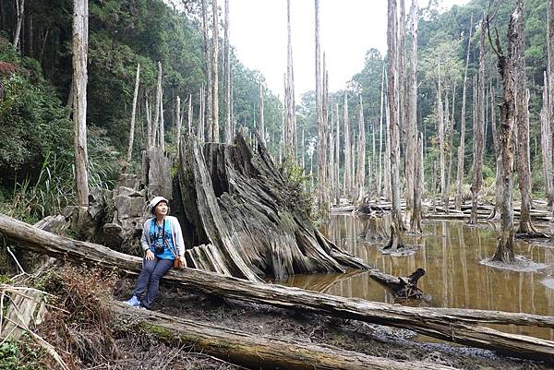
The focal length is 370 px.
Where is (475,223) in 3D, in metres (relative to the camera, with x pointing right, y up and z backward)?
(8.27, -1.62, -15.47)

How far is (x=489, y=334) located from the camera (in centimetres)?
359

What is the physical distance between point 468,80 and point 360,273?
1353 inches

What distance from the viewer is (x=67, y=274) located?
339 cm

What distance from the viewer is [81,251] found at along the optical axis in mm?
4289

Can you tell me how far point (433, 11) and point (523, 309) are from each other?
151 feet

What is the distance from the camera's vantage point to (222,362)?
3.27 m

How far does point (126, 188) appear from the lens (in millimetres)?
6621

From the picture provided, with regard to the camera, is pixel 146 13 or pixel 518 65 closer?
pixel 518 65

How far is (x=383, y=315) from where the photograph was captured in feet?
12.8

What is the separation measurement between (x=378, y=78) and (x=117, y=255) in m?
50.1

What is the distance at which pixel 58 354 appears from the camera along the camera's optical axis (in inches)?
99.7

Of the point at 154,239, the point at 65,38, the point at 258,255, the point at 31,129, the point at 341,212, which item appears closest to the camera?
the point at 154,239

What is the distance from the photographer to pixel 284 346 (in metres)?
3.26

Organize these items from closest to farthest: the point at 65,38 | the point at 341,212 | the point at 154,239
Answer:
the point at 154,239
the point at 65,38
the point at 341,212

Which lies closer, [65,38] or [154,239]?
[154,239]

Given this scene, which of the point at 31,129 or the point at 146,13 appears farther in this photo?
the point at 146,13

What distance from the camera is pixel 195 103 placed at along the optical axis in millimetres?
36188

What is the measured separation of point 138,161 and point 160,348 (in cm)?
2024

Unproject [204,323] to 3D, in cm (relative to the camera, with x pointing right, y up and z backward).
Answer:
(-72, -137, -366)

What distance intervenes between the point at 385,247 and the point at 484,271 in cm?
312

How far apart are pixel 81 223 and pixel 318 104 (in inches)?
650

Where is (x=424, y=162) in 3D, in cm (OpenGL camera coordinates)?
(1454, 219, -3659)
